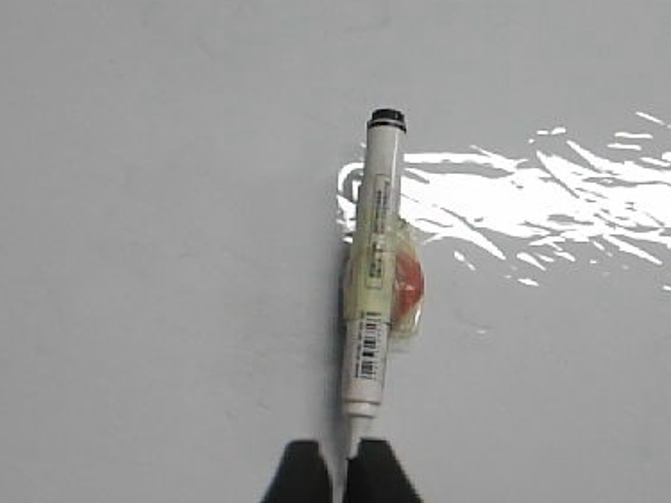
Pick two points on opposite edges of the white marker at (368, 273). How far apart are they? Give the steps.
Real size ≈ 1.7 cm
Edge pixels: (345, 272), (393, 276)
Size in pixels = √((393 − 345)² + (276 − 272)²) = 48 px
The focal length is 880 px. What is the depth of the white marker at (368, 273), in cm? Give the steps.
Distance = focal length × real size / size in pixels = 880 × 1.7 / 48 = 31.2 cm
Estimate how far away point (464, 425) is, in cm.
31.5
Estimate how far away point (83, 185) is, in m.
0.341
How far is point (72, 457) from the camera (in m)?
0.300
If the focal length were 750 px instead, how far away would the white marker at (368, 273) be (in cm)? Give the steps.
Distance = focal length × real size / size in pixels = 750 × 1.7 / 48 = 26.6 cm
